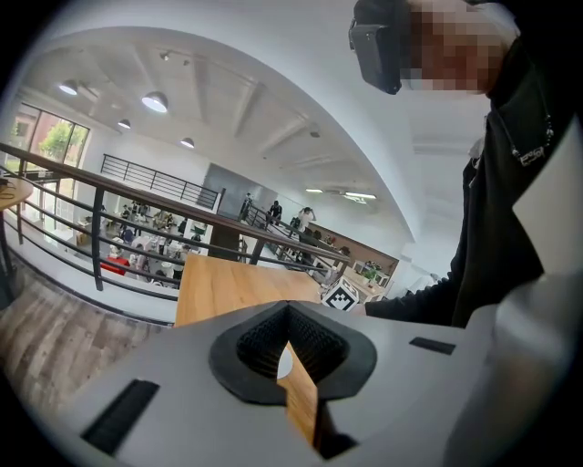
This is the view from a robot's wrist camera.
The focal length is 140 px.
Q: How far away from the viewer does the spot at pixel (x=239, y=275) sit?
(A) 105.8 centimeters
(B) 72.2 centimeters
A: (B)
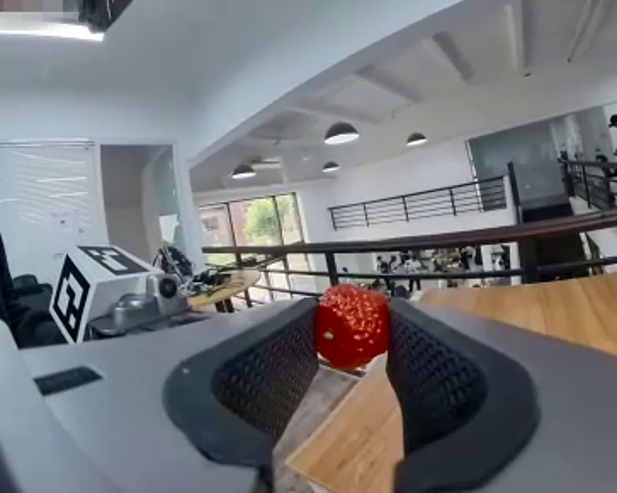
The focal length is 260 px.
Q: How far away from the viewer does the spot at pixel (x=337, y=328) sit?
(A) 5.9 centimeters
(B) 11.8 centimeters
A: (B)
